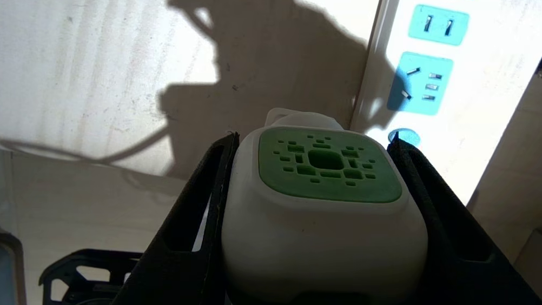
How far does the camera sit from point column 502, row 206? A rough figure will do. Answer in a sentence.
It's roughly 1013 millimeters from the lens.
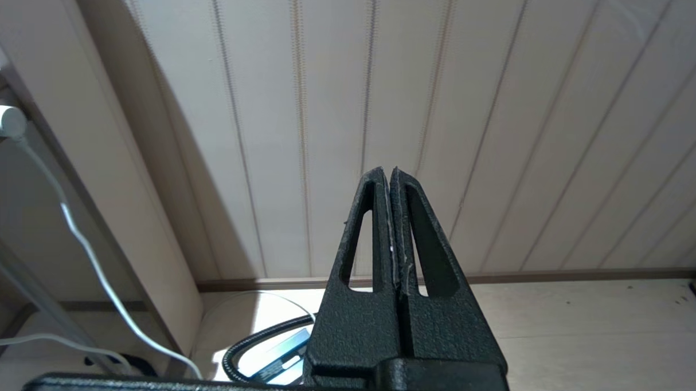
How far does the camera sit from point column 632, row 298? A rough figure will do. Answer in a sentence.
It's roughly 1154 millimeters from the lens.
